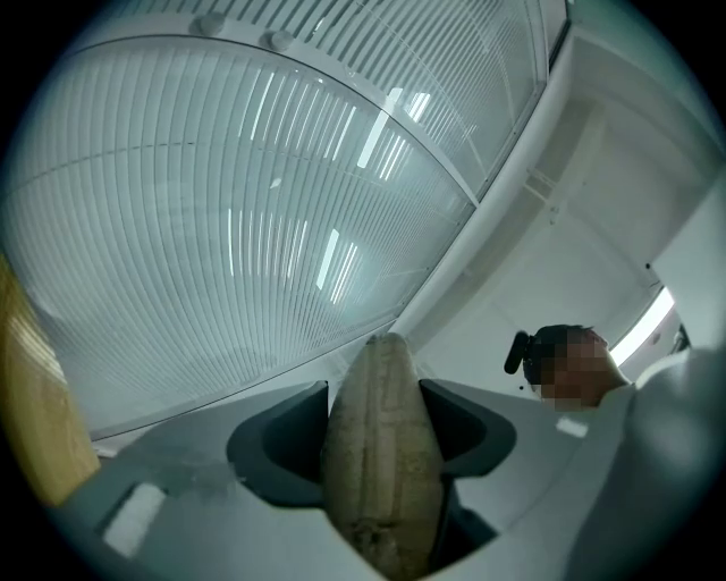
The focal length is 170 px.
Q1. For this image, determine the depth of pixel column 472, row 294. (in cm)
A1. I'd say 206.4 cm.

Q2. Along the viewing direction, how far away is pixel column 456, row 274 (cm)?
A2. 202.8 cm from the camera.

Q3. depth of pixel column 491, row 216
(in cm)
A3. 132.3 cm.

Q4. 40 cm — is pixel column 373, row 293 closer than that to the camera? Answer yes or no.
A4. no

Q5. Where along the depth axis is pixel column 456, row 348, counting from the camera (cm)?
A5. Maybe 232.0 cm.

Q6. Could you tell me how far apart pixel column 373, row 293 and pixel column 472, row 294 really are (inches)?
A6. Somewhere around 68.5 in.

